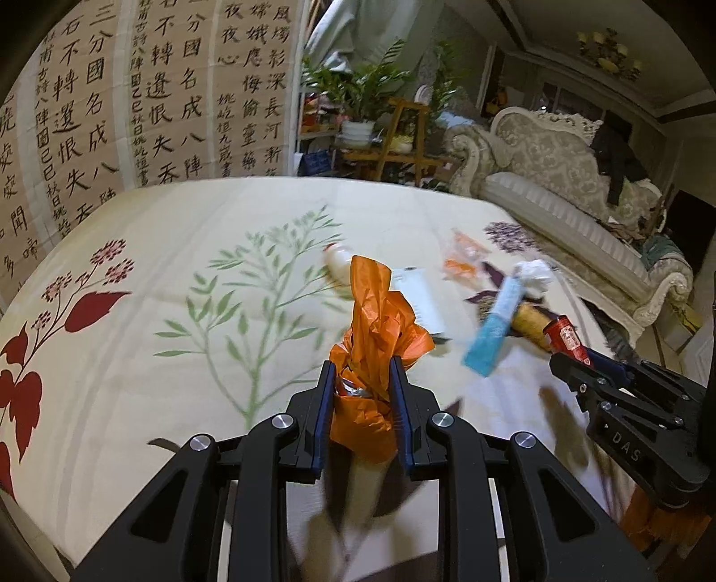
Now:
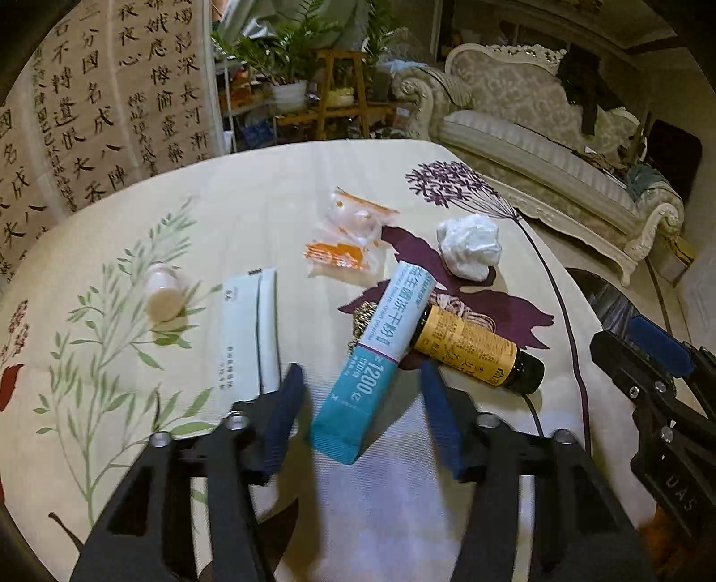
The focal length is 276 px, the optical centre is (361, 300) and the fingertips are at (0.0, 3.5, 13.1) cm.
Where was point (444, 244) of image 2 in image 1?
[520, 274]
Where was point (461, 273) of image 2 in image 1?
[527, 293]
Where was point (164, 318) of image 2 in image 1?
[343, 283]
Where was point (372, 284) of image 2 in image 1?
[480, 290]
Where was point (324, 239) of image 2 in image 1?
[455, 258]
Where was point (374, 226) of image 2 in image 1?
[478, 258]
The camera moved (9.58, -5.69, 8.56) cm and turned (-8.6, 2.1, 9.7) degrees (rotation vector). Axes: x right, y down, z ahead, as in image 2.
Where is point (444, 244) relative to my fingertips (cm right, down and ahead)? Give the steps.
Match in image 1: (520, 274)
Lens distortion: too large to triangulate
Depth ≈ 15.4 cm
Right of the camera ≈ 4.9 cm
Down from the camera ≈ -3.3 cm
From the fingertips = (right, down, depth) - fingertips = (4.9, -3.3, 15.4) - (0.0, 3.5, 13.1) = (4.9, -6.8, 2.3) cm
Is that point where the fingertips would close? no
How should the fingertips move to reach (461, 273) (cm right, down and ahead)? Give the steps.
Match in image 1: (527, 293)
Lens distortion: too large to triangulate
Depth ≈ 16.1 cm
Right of the camera ≈ 6.2 cm
Down from the camera ≈ -1.7 cm
From the fingertips = (right, down, depth) - fingertips = (6.2, -1.7, 16.1) - (0.0, 3.5, 13.1) = (6.2, -5.2, 3.0) cm
Is that point where the fingertips would close? no
